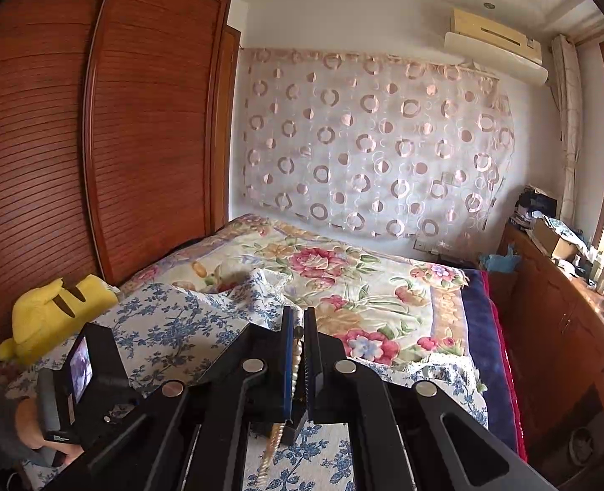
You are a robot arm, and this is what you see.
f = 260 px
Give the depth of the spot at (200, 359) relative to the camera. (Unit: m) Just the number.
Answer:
0.344
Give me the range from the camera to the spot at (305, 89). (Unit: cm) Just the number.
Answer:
183.7
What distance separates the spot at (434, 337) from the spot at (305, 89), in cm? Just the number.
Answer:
196.4
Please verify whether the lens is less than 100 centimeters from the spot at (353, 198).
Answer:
no
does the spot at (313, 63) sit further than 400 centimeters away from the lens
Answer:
no
